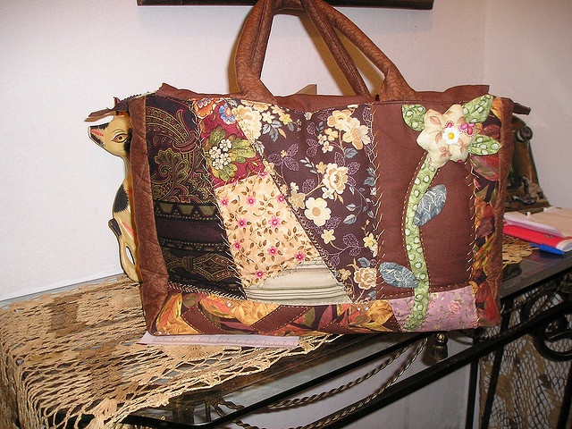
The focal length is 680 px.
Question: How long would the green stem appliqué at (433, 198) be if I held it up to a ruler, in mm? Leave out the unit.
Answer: 252

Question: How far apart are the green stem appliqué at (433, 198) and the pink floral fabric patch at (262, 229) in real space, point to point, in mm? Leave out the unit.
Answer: 193

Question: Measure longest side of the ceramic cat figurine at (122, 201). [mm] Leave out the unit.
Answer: 241

